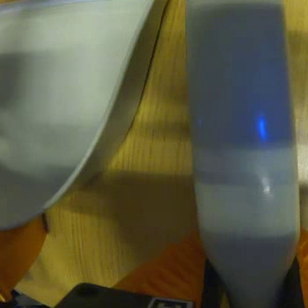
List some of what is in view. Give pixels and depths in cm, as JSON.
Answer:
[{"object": "broom", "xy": [242, 115], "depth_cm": 7.8}]

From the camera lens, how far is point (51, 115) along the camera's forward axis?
7.37 inches

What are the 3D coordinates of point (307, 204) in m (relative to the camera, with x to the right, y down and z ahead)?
(0.079, 0.033, 0.134)

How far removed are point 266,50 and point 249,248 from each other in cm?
7.4

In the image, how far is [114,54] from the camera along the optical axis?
16.3 cm

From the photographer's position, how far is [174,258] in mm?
116

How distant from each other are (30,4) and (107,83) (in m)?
0.118

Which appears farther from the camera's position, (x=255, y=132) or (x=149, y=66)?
(x=149, y=66)

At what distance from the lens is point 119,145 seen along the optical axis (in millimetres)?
169

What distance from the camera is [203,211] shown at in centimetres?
9.4

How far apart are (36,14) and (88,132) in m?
0.118

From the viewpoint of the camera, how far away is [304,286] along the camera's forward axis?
81 mm

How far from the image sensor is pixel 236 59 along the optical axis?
0.249 feet

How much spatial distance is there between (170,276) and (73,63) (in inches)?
5.95

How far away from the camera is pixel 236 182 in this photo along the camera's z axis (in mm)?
83

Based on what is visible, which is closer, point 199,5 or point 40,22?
point 199,5

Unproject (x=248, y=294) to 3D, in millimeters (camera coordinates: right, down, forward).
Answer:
(31, 64, 95)

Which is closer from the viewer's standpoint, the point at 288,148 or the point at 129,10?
the point at 288,148
